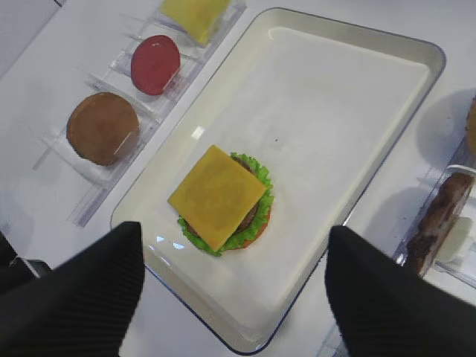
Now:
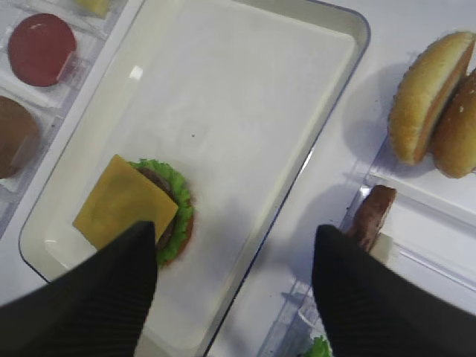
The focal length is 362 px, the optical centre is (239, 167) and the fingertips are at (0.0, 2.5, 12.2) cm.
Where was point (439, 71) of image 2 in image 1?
out of view
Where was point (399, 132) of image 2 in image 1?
out of view
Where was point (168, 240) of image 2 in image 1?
[251, 221]
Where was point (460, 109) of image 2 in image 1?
out of view
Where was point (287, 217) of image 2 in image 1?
[361, 214]
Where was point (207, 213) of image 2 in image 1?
[285, 205]
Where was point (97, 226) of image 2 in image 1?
[190, 203]
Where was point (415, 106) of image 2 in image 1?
out of view
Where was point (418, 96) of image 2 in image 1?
out of view
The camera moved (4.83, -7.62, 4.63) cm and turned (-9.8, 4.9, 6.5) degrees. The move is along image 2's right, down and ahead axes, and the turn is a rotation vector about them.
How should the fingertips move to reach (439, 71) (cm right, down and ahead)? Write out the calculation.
Match in image 1: out of view, so can't triangulate
Estimated depth: about 21.9 cm
Right of the camera: about 11.9 cm
Down from the camera: about -5.8 cm
Offset = (right, down, depth) - fingertips = (11.9, -5.8, 21.9) - (0.0, 2.5, 12.2) = (11.9, -8.3, 9.7) cm
Between the fingers? no
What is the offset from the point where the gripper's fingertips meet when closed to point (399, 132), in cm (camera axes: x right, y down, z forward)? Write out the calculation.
Match in image 1: out of view, so can't triangulate
Estimated depth: about 23.9 cm
Right of the camera: about 10.4 cm
Down from the camera: about -2.3 cm
Offset = (right, down, depth) - fingertips = (10.4, -2.3, 23.9) - (0.0, 2.5, 12.2) = (10.4, -4.8, 11.7) cm
Between the fingers? no
